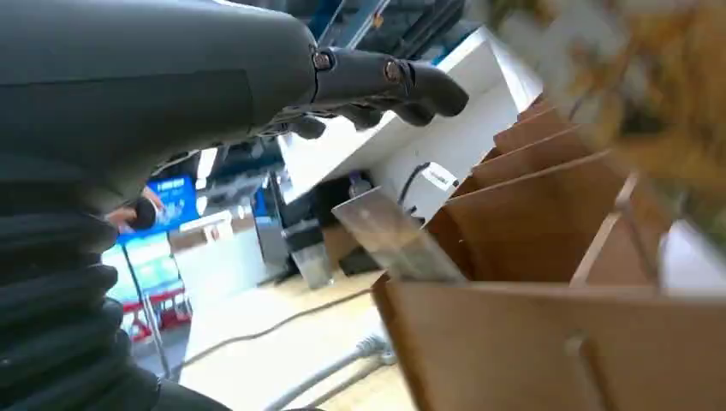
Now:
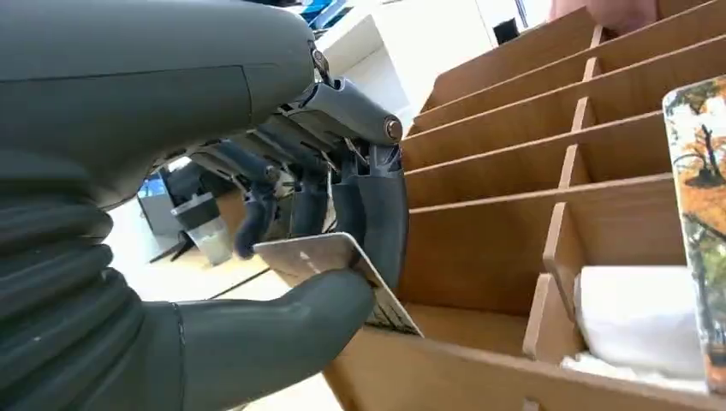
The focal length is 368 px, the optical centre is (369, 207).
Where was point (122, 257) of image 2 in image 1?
[236, 277]
